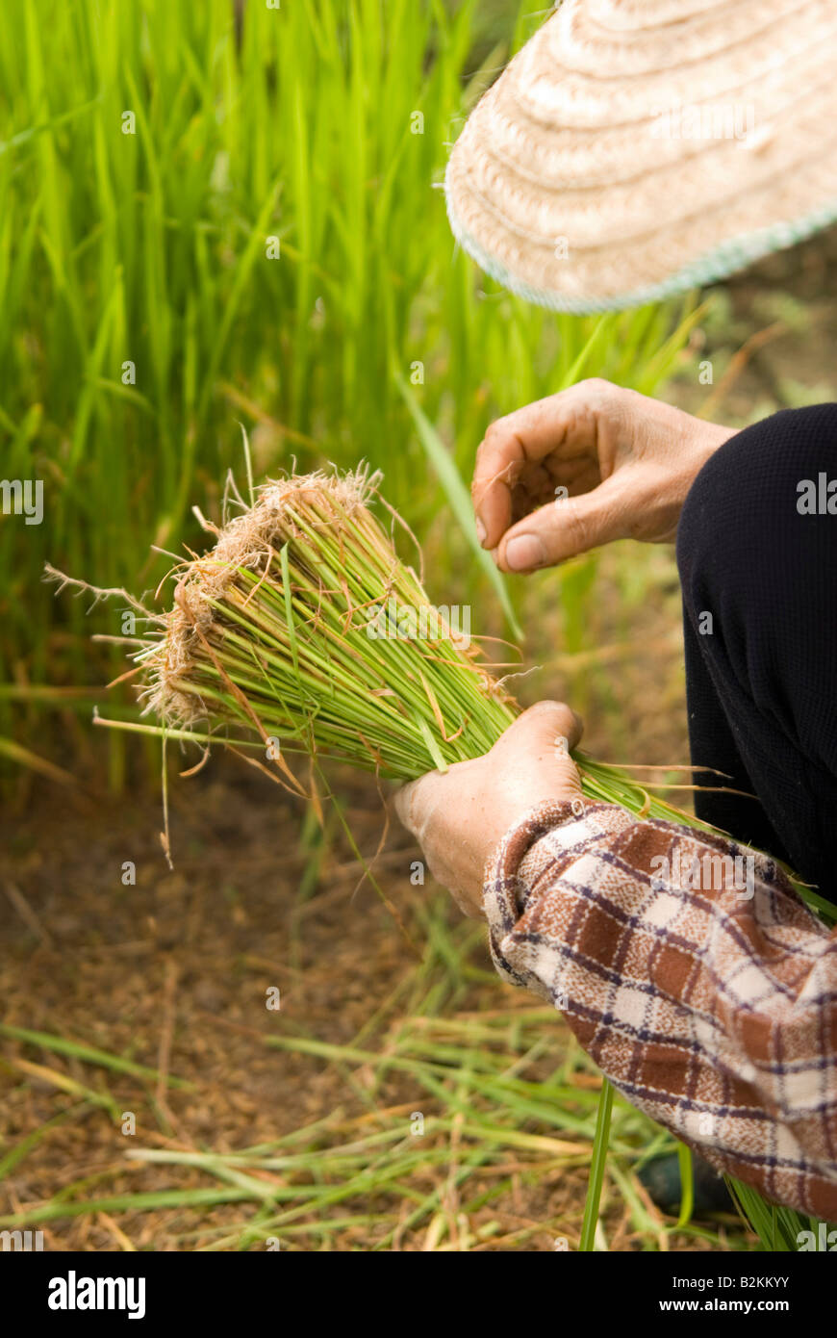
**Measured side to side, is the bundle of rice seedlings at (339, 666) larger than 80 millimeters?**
Yes.

